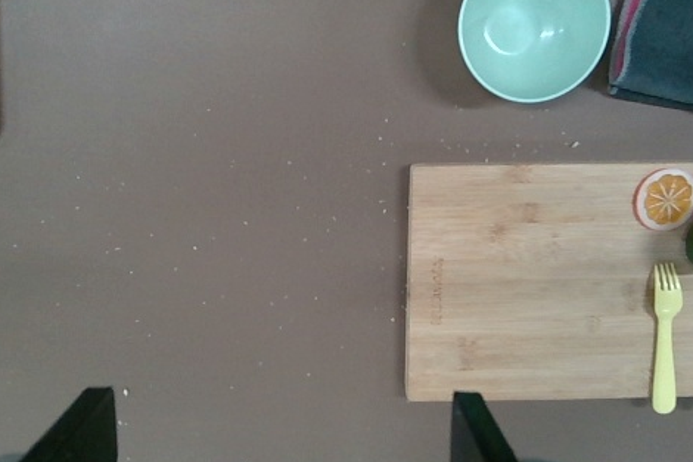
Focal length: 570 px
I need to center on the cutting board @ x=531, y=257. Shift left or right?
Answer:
Right.
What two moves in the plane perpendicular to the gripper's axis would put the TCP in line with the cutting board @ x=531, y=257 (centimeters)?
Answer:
Right 20.5 cm and down 3.9 cm.
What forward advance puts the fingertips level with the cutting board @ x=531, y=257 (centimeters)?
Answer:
36.2 cm.
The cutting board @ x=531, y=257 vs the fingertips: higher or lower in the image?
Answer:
Higher.
